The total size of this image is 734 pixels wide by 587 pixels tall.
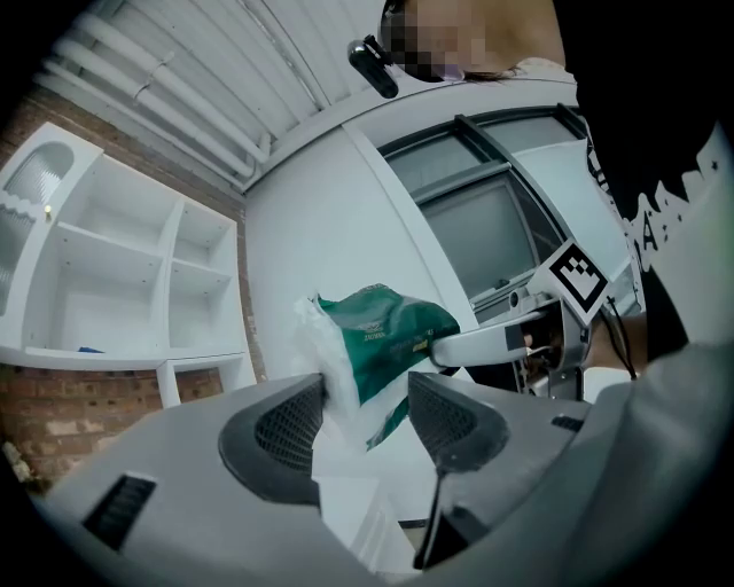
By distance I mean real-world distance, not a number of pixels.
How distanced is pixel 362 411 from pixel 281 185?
4.982 ft

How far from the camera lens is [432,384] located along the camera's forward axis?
0.072 metres

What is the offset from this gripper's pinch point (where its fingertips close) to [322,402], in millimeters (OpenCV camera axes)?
(-33, 14, -18)

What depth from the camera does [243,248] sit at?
1.117 metres

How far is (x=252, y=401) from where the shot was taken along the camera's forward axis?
51 millimetres

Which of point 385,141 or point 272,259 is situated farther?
point 385,141

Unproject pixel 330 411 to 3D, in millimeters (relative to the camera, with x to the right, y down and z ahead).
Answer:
(-21, 73, 91)

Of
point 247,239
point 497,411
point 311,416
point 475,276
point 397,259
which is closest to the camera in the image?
point 497,411

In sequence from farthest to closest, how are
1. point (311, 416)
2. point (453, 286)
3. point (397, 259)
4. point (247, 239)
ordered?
1. point (247, 239)
2. point (397, 259)
3. point (453, 286)
4. point (311, 416)

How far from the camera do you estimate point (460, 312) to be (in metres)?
0.645

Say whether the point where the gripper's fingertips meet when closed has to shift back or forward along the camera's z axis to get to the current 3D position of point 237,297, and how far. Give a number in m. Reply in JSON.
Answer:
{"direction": "forward", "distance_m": 0.508}

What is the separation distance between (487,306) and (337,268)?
0.936 meters

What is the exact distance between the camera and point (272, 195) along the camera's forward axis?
115.2 centimetres

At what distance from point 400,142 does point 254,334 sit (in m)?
1.866

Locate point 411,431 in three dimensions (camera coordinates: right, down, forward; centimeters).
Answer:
(19.3, 59.1, 58.9)

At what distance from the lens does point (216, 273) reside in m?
0.555

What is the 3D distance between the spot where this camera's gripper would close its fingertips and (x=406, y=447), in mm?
801

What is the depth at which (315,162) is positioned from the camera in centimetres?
106.4

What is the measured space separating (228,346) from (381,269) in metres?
0.738

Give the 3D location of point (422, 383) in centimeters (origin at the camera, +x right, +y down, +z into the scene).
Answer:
(2.9, 4.7, 7.8)

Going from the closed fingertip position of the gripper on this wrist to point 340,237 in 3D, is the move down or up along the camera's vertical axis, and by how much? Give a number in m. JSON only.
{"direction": "up", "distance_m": 0.334}

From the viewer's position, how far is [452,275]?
67.8 cm

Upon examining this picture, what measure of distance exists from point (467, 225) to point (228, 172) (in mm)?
1768

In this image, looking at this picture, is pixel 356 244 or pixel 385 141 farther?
pixel 385 141

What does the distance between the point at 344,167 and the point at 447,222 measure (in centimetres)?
77.6

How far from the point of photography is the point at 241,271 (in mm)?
1033
